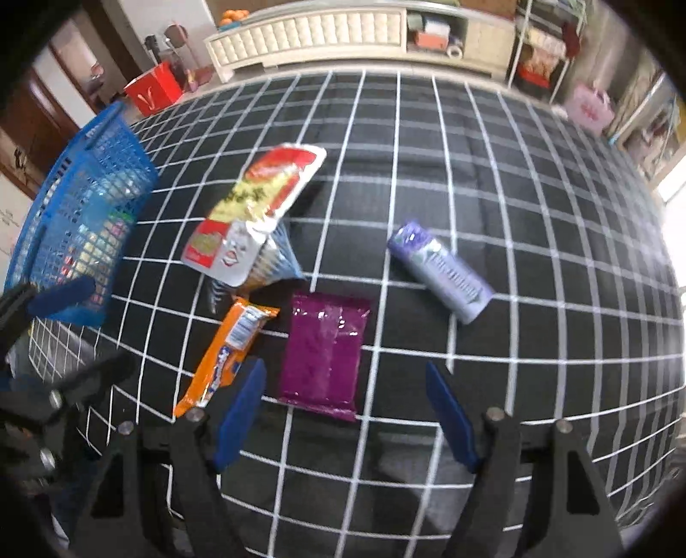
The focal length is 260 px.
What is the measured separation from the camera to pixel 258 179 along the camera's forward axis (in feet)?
0.653

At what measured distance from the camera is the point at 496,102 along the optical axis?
24.9cm

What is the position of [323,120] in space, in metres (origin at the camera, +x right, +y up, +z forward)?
(-0.024, 0.194, 0.254)

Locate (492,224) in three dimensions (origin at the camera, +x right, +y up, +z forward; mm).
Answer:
(126, 56, 193)

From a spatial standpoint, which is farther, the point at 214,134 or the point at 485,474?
the point at 214,134

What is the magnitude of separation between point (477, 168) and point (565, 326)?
0.167m

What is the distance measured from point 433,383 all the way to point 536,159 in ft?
0.938

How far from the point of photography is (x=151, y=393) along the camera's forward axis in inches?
6.96

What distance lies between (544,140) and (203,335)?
0.440 meters

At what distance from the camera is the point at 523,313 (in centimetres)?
16.8

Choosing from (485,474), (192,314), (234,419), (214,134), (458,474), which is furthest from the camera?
(214,134)

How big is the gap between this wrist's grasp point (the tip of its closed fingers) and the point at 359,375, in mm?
45

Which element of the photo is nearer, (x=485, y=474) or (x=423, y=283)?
(x=485, y=474)

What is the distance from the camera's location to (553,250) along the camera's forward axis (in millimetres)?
180

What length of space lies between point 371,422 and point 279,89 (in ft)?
1.387

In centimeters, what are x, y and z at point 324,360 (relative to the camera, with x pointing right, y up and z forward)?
(-1.3, -4.5, 16.7)

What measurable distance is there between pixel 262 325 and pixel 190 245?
0.100 m

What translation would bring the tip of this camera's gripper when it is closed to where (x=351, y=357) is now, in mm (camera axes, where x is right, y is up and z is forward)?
(4, -6, 38)

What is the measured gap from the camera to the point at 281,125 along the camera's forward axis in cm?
26.0

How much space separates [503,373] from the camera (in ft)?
0.515

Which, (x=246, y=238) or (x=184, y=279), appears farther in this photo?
(x=184, y=279)

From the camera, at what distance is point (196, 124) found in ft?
0.973

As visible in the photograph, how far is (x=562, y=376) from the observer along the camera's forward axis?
0.147 m

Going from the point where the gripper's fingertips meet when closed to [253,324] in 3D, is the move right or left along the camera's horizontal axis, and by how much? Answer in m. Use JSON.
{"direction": "left", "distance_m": 0.061}

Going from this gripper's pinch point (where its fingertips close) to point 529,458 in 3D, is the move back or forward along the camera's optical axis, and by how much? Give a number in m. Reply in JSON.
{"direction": "back", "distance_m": 0.073}

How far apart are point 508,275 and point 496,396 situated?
9.3 centimetres

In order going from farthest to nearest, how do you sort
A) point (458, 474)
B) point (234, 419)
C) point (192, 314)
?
point (192, 314) > point (458, 474) > point (234, 419)
